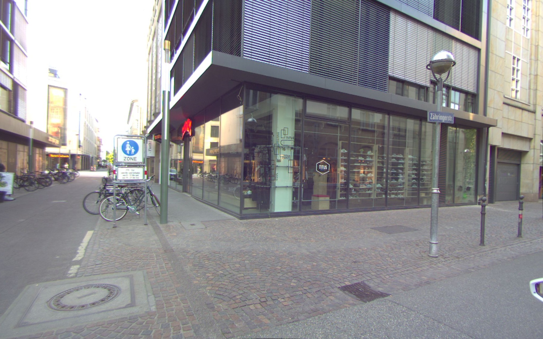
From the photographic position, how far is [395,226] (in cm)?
766

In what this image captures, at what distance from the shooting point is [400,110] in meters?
11.1

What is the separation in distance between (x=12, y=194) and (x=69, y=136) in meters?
54.5

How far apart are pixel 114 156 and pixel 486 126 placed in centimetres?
1714

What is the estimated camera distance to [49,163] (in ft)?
193

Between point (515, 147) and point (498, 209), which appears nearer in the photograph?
point (498, 209)

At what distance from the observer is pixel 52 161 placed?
5962 centimetres

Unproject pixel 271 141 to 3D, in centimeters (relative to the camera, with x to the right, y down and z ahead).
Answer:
(-7, -92, 907)

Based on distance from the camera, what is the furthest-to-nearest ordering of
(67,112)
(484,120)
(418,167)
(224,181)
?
(67,112) → (224,181) → (484,120) → (418,167)

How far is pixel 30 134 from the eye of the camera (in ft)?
67.7

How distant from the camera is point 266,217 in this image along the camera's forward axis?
8234mm

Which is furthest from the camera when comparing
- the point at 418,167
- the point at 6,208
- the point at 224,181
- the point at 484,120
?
the point at 224,181

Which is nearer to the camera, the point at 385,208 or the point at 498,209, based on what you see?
the point at 385,208

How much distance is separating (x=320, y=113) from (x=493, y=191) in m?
13.9

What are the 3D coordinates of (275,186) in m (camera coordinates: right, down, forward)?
(0.05, 0.48, 9.05)

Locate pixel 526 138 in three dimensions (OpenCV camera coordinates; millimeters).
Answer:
(16167, -2032, 17813)

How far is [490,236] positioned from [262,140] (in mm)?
16318

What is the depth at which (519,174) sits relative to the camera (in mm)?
18084

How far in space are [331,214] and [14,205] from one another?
452 inches

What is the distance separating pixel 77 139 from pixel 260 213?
6712 centimetres

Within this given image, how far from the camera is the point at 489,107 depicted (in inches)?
592

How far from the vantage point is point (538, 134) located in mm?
18272

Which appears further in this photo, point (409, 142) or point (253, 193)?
point (409, 142)
